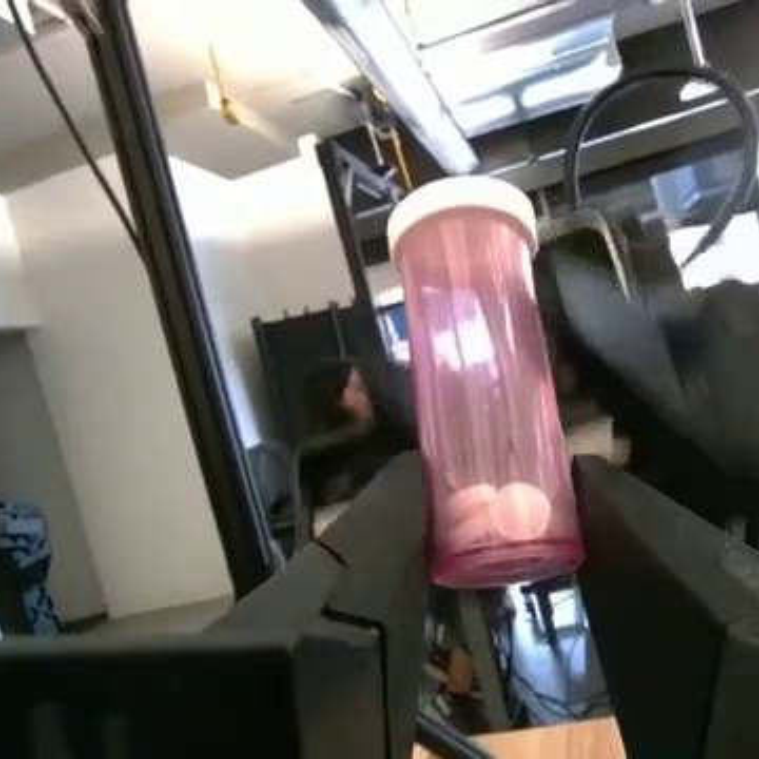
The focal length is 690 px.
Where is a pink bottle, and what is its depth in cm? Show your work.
Location: (462, 224)
Edges: (416, 389), (550, 372)
Span in the image = √((550 − 416)² + (389 − 372)²) = 135 px
True span ≈ 2.1 cm
Depth = focal length × true span ÷ span in the image = 690 × 2.1 ÷ 135 = 10.7 cm
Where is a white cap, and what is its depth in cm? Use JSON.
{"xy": [490, 192], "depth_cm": 11.0}
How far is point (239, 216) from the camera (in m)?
3.879
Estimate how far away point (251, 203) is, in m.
3.878
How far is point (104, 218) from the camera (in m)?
3.719
